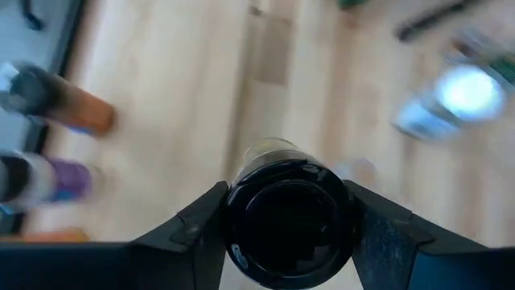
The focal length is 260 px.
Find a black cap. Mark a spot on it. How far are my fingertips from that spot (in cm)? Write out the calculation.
Where the fingertips would meet: at (283, 192), depth ~ 11.0 cm
Black cap: at (14, 166), depth ~ 20.3 cm
Ahead = object depth - fingertip depth = 20.3 - 11.0 = 9.3 cm
Right of the fingertips ~ -20.3 cm
Down from the fingertips ~ -0.4 cm
Distance = sqrt(ahead**2 + right**2 + down**2) = sqrt(9.3**2 + (-20.3)**2 + (-0.4)**2) = 22.3 cm
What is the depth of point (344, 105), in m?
0.350
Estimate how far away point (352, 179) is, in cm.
27.7
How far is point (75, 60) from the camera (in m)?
0.379
